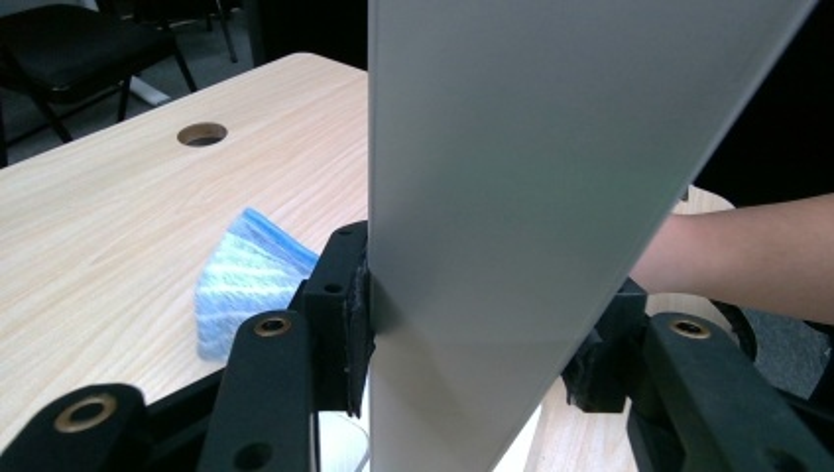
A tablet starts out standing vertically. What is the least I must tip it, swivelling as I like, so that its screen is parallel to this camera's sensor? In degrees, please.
43

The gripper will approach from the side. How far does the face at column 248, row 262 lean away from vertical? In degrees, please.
70

